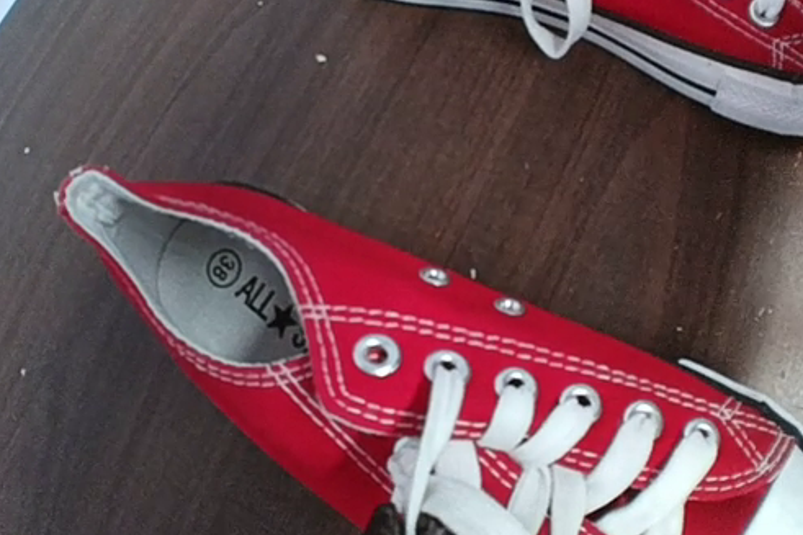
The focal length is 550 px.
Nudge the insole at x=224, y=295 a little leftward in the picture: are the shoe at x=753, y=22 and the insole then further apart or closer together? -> further apart
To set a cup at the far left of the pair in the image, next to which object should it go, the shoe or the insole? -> the insole
